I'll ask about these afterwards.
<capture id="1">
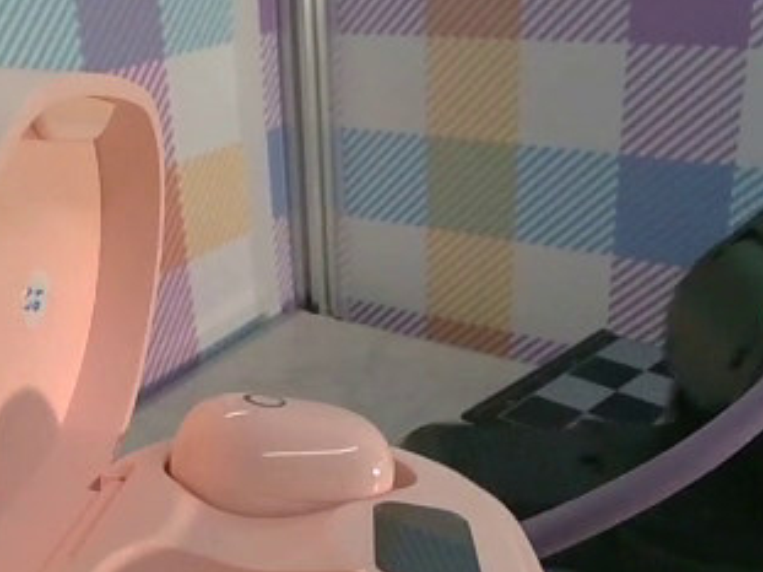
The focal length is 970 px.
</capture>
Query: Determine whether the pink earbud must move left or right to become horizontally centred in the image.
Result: right
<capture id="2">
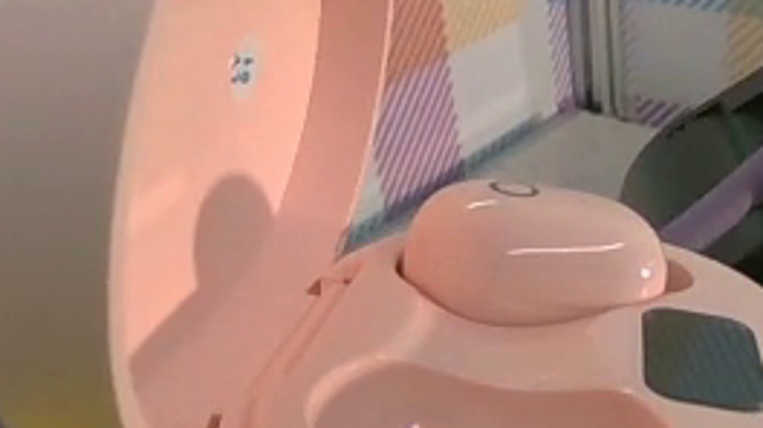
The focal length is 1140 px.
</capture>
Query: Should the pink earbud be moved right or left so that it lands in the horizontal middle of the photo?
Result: left
